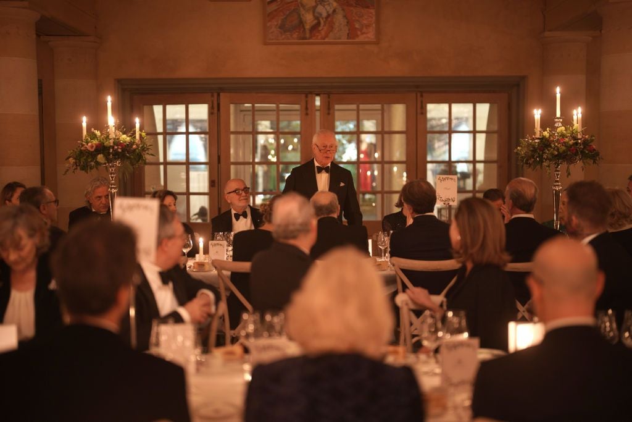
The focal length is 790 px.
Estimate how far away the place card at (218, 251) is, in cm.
631.2
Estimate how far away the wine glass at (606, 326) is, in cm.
321.7
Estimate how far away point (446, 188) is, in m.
7.14
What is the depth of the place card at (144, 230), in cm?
288.1
